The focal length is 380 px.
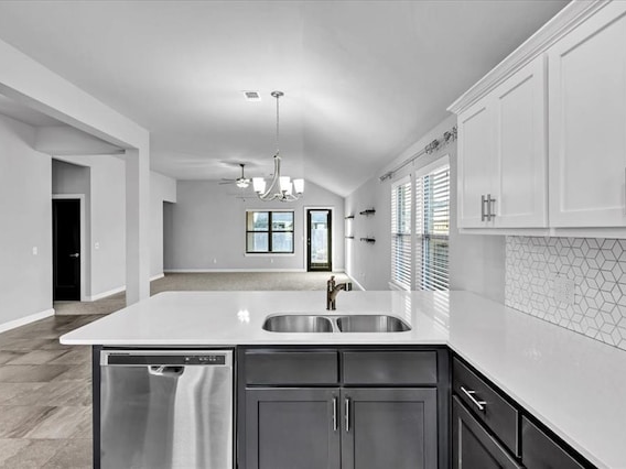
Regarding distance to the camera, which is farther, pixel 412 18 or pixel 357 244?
pixel 357 244

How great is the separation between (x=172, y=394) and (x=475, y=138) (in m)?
1.97

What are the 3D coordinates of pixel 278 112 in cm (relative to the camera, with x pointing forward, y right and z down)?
(480, -44, -154)

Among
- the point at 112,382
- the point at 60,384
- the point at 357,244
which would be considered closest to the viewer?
the point at 112,382

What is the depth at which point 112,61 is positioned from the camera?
3201mm

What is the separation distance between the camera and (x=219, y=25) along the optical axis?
266 cm

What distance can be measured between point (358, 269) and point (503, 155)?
758 centimetres

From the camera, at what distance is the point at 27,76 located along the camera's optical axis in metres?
3.13

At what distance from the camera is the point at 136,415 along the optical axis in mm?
1728

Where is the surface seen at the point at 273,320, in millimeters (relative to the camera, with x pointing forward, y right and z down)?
(2252, -233, 514)

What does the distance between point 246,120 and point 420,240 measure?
2799 millimetres

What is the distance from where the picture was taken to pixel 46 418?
279cm

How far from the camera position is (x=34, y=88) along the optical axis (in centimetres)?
322

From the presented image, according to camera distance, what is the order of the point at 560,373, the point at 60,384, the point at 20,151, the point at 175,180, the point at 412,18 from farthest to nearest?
the point at 175,180 > the point at 20,151 > the point at 60,384 > the point at 412,18 > the point at 560,373

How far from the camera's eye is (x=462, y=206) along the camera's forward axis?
7.26 feet

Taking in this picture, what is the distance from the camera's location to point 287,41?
9.51 ft

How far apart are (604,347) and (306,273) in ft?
33.8

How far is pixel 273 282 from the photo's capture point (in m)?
9.72

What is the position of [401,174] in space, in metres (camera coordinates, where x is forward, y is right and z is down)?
(4.97, 1.15, -0.78)

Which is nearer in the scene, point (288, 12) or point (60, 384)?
point (288, 12)

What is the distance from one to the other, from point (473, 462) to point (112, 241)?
8.16 m

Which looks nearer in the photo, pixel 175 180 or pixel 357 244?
pixel 357 244

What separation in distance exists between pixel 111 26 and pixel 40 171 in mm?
4323
